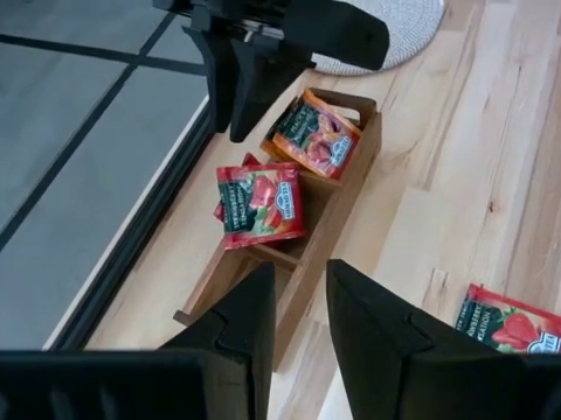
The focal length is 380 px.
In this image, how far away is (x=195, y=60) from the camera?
1916mm

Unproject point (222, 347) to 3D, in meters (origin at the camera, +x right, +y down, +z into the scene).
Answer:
(-0.009, 0.022, 0.060)

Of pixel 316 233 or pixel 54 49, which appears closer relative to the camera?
pixel 316 233

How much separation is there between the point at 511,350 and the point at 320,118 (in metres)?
0.236

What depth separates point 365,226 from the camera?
350mm

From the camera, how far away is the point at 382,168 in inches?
14.77

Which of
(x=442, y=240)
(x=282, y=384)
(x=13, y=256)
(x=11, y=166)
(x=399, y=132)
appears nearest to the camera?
(x=282, y=384)

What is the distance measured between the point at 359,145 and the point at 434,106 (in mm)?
114

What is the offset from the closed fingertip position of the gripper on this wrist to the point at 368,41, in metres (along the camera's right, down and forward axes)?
(0.042, -0.114, 0.103)

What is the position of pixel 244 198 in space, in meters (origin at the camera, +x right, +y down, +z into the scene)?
(-0.029, -0.009, 0.307)

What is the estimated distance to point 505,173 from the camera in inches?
13.49

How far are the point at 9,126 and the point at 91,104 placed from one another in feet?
1.720

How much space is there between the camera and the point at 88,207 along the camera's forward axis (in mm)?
1618

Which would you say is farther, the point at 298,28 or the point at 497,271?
the point at 497,271

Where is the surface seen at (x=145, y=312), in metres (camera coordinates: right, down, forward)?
(-0.131, 0.099, 0.360)

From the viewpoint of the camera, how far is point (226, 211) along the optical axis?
302mm

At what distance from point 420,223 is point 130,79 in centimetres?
200.5

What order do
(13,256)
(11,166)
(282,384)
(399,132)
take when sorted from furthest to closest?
(11,166)
(13,256)
(399,132)
(282,384)

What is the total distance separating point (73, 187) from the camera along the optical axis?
1697 mm

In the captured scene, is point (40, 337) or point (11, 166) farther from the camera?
point (11, 166)

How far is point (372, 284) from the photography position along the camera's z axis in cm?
8.9

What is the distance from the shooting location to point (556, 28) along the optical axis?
1.327 feet

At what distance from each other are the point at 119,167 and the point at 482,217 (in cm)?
163.6

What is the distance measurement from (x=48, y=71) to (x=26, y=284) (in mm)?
1389

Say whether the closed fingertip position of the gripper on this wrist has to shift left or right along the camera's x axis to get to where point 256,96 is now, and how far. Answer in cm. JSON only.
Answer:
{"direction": "left", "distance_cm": 2.4}

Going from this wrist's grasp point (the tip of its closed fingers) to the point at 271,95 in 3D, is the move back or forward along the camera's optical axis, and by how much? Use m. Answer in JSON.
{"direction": "forward", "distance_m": 0.163}

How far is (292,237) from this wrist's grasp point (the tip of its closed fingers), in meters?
0.212
